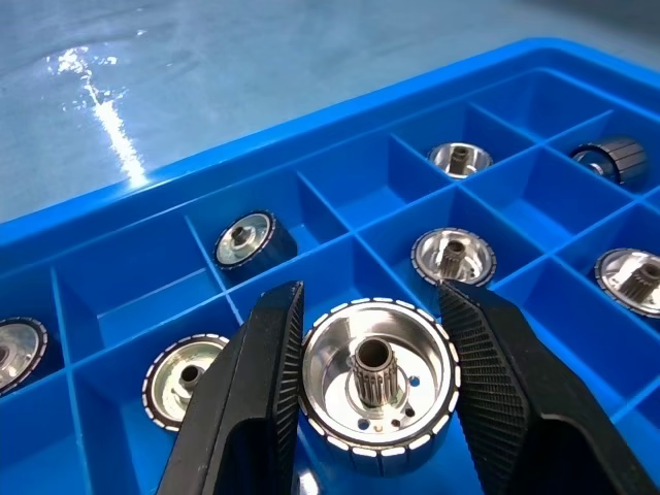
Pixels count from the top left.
### Any idea how far the spot at pixel (44, 254) is from the metal roller at (376, 383), in inches? Answer in a sentence.
I get 5.3 inches.

### how far is it the spot at pixel (514, 319) to the spot at pixel (143, 193)
Answer in inches. Tell me briefly.
approx 5.3 inches

### is the spot at pixel (420, 277) more distant from the lens than the spot at pixel (430, 391)
Write 1 for yes and 0 for no.
1

### Check whether the distance from the camera to the metal roller at (376, 383) exceeds 2 inches. Write 1 for yes and 0 for no.
1

### Depth reading at the spot at pixel (44, 254), in inches? Answer in a sentence.
I'd say 5.8 inches.

### Which is closest to the camera between the spot at pixel (213, 47) and the spot at pixel (353, 149)? Tell me briefly.
The spot at pixel (353, 149).

### Now determine: the spot at pixel (514, 319) or the spot at pixel (143, 193), which is farther from the camera? Answer in a sentence.
The spot at pixel (143, 193) lies farther out.

